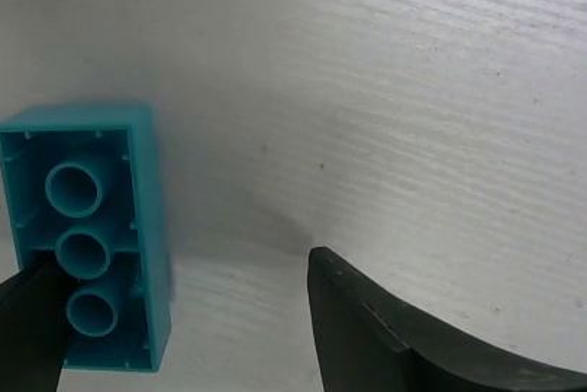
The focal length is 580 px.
<question>L/R offset to the upturned cyan brick at column 84, row 256 from the tips? [inches] Leave out the unit. Use signs: + is right.</question>
<answer>-0.9</answer>
<question>what is distance of the upturned cyan brick at column 84, row 256 to the camera
[inches] Leave out the unit.</question>
<answer>5.2</answer>
